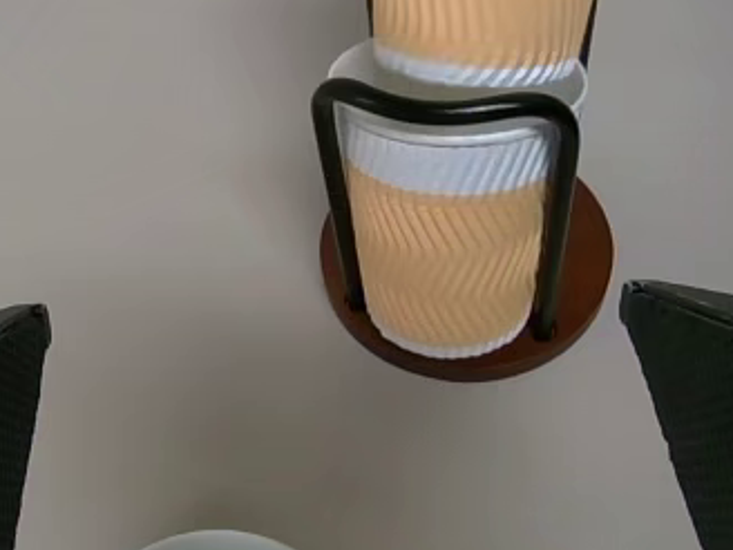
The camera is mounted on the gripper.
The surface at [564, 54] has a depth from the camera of 22.4 centimetres.
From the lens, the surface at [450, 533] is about 27.6 centimetres away.
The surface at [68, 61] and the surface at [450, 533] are 26.6 centimetres apart.
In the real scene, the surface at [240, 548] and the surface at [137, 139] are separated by 20.7 centimetres, point to point.
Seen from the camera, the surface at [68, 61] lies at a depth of 39.1 centimetres.
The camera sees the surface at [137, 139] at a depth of 36.3 centimetres.
